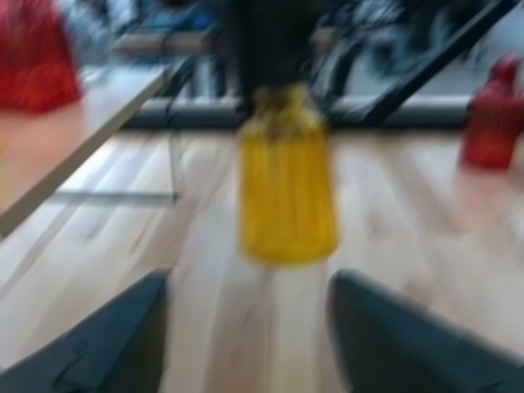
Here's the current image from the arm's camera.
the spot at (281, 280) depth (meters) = 0.41
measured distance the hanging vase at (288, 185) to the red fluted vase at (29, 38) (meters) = 0.21
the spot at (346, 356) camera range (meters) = 0.10
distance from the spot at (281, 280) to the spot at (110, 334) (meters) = 0.34
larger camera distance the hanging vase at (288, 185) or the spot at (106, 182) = spot at (106, 182)
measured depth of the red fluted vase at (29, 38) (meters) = 0.33
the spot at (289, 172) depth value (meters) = 0.30
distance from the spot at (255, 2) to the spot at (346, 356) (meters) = 0.24
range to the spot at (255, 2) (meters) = 0.28
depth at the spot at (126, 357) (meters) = 0.07
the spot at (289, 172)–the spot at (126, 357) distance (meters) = 0.24
